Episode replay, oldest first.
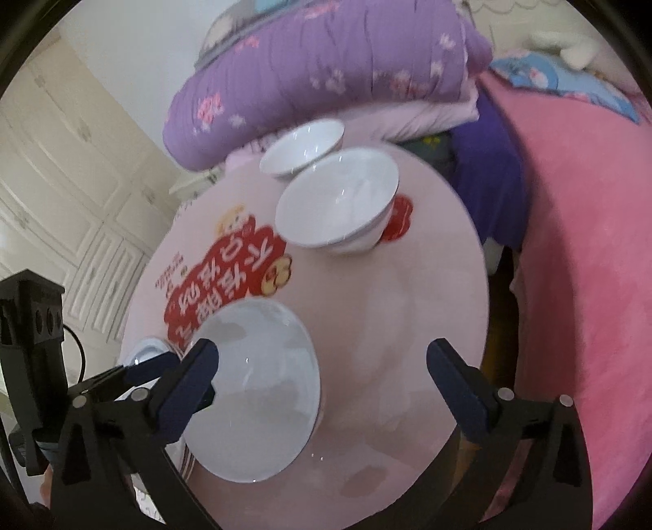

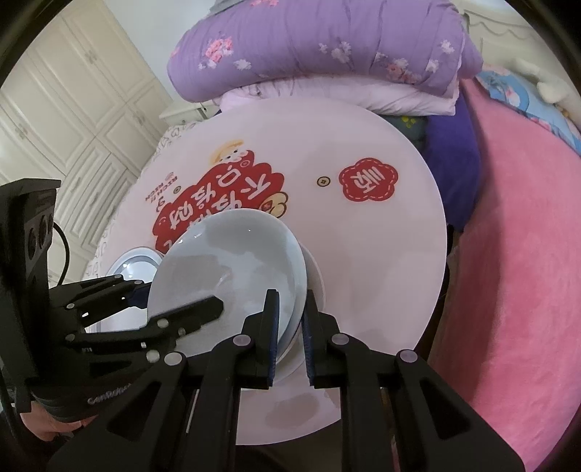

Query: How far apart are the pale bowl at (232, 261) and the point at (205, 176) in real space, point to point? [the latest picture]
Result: 9.7 in
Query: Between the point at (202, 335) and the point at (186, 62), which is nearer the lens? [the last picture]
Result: The point at (202, 335)
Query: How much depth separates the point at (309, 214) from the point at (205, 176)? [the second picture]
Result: 3.8 in
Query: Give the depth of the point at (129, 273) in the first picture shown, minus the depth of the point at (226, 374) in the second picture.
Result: 56.9 in
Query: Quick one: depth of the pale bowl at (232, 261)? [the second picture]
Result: 6.4 in
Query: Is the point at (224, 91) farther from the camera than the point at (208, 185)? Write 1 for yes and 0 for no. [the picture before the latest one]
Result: 0
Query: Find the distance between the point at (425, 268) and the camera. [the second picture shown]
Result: 7.3 in
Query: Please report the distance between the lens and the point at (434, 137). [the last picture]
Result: 17.0 in
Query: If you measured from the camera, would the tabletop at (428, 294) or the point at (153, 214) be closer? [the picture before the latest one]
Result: The tabletop at (428, 294)
